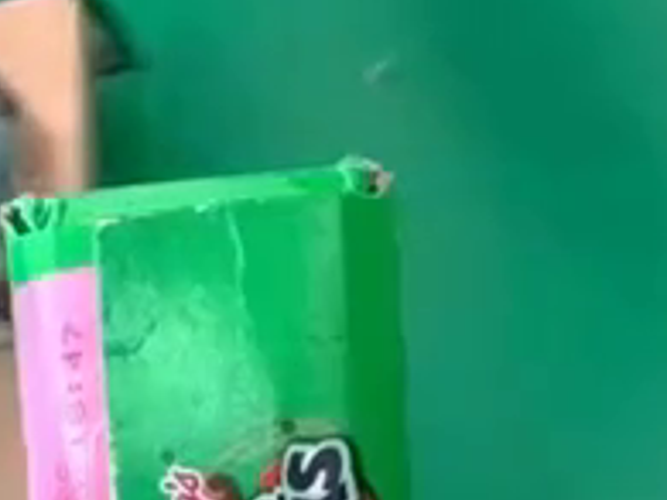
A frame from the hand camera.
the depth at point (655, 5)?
Point (655, 5) appears at a camera distance of 372 mm.

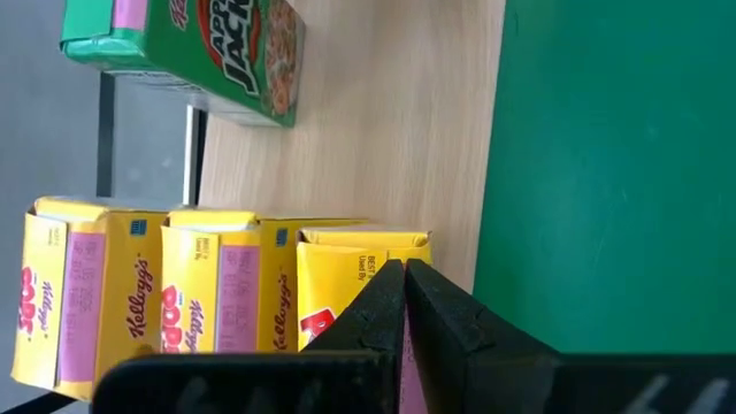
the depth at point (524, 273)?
Point (524, 273) appears at a camera distance of 256 mm.

